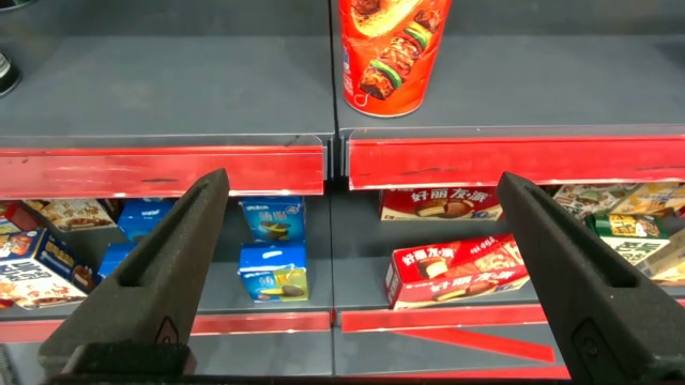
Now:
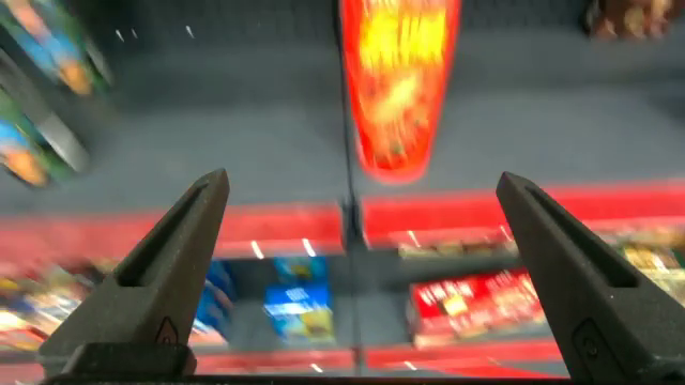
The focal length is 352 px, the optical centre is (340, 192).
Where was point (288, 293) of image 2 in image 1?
[265, 256]
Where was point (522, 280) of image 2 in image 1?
[506, 245]
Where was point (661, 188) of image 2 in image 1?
[672, 140]
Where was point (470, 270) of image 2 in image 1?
[451, 234]
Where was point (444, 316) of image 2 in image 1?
[425, 279]
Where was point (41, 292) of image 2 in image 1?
out of view
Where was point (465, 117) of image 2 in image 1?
[464, 58]
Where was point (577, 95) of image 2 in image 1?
[585, 42]
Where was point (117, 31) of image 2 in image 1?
out of view
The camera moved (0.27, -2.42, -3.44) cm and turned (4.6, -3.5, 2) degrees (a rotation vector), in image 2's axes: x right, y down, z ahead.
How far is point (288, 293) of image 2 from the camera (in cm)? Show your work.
Match in image 1: (265, 256)
Lens distortion: small
Without the rotation = (265, 256) rotated by (-4.6, 3.5, -2) degrees = (289, 287)
Disparity in y = 287 - 293 = -6 px, too small to triangulate
Depth by eye ≈ 52.7 cm
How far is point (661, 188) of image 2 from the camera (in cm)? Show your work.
Match in image 1: (672, 140)
Lens distortion: small
Without the rotation = (672, 140) rotated by (-4.6, 3.5, -2) degrees = (710, 154)
Disparity in x = 710 - 661 = 49 px
Pixels from centre = 710 - 340 = 370 px
Depth = (focal length * move right - pixels from centre * move ahead) / disparity = (352 * 0.27 - 370 * (-3.44)) / 49 = (95.04 - (-1272.8)) / 49 = 1367.84 / 49 = 27.9 cm
